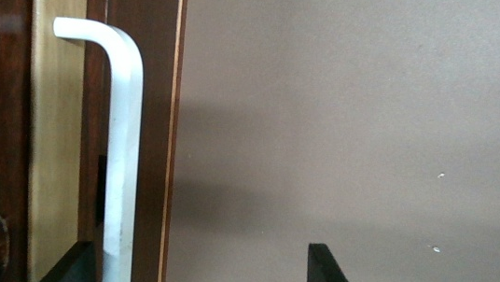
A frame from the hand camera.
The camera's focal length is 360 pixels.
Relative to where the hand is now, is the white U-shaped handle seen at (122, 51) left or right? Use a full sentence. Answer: Aligning the TCP with the white U-shaped handle seen at (122, 51) requires a shift to the left.
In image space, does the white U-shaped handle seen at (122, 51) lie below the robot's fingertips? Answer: No.
